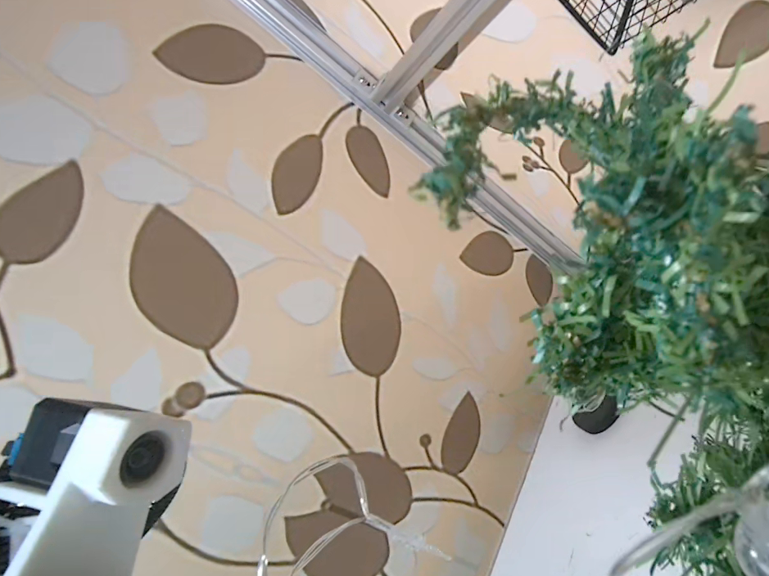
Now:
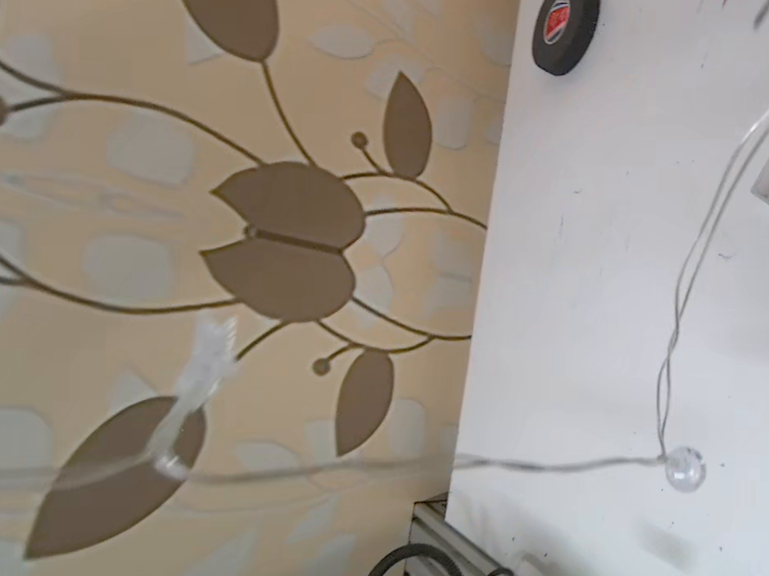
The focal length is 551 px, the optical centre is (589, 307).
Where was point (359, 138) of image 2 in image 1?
[426, 439]
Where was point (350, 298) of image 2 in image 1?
[379, 572]
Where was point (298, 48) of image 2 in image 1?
[404, 369]
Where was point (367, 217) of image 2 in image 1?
[413, 502]
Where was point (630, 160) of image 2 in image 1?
[634, 532]
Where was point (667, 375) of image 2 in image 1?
out of view
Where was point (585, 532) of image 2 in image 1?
out of view
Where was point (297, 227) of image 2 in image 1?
[360, 504]
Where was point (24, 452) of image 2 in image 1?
out of view
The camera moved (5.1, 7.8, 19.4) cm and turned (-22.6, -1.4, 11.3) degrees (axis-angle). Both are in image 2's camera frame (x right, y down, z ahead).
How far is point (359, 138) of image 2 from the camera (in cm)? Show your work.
Match in image 1: (426, 439)
Lens distortion: small, but non-square pixels can throw off triangulation
Depth by eye: about 62.2 cm
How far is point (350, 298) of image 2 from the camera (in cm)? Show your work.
Match in image 1: (379, 572)
Lens distortion: small, but non-square pixels can throw off triangulation
Depth by eye: about 62.3 cm
